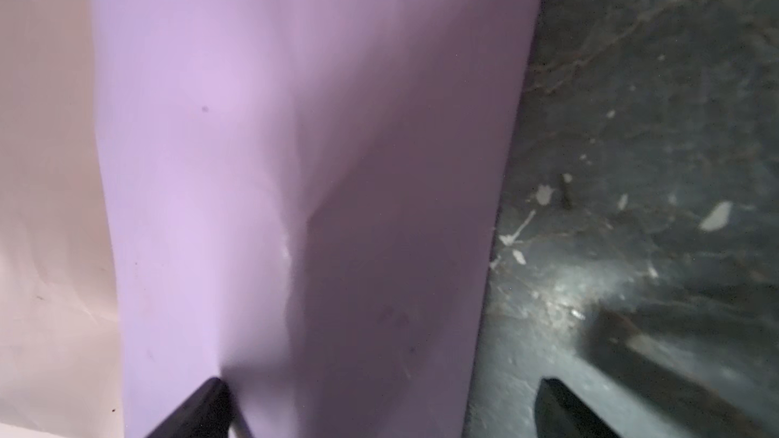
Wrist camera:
**Question:** lateral delta fingertips to the lilac paper at column 317, row 4
**Answer:** Taken left-right from the claw, the lilac paper at column 317, row 4 is located 0.9 centimetres to the left.

**Question:** Looking at the wrist camera feed, what's the up/down separation between the lilac paper at column 317, row 4 and the gripper's pointing line?
**Answer:** The TCP, moving up or down in the tool frame to center on the lilac paper at column 317, row 4, needs to go 8.6 centimetres up.

**Question:** Where along the depth axis is the lilac paper at column 317, row 4, counting from the camera?
**Answer:** From the lens, the lilac paper at column 317, row 4 is about 5.4 centimetres away.

